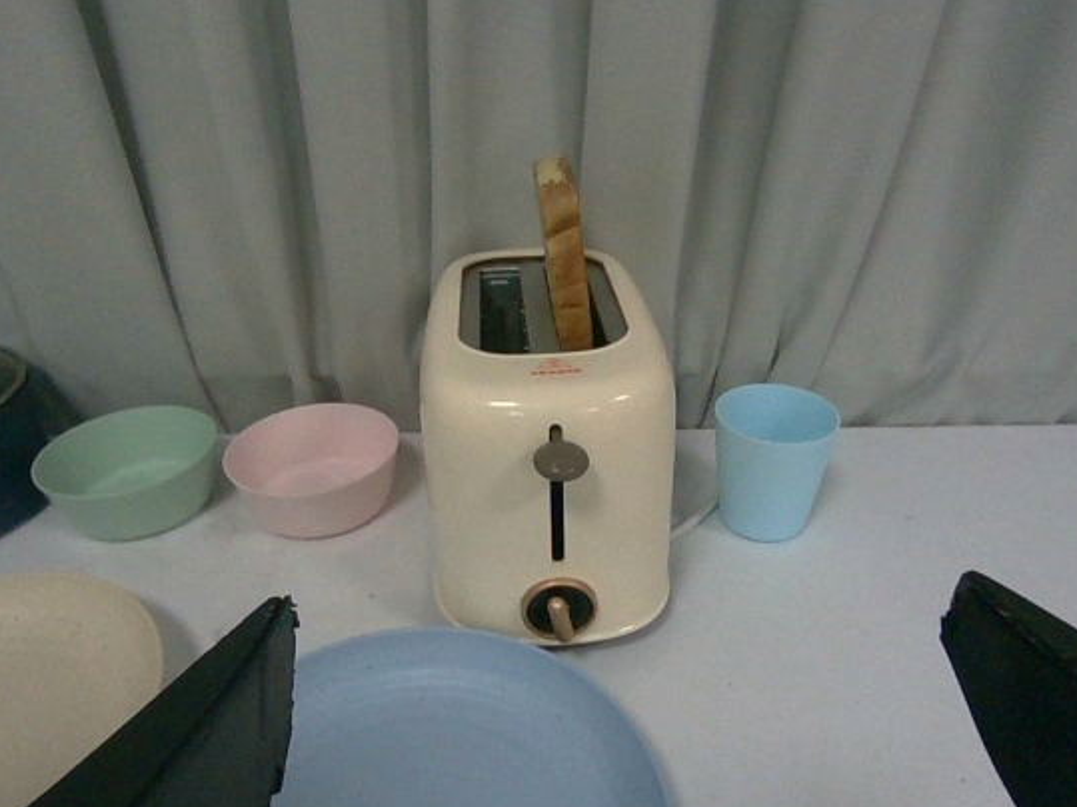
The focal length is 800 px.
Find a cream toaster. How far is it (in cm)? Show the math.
Location: (548, 442)
Endpoints: (425, 452), (674, 440)
Size in the image = √((674 - 425)² + (452 - 440)²) = 249 px
Physical size ≈ 12.1 cm
Depth = focal length × physical size / size in the image = 800 × 12.1 / 249 = 38.9 cm
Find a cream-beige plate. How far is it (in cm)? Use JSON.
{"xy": [14, 672], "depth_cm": 42.6}
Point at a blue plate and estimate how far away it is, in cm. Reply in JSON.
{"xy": [458, 762], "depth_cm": 37.0}
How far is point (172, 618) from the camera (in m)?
0.47
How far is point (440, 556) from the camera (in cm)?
42.1
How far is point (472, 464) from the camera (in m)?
0.37
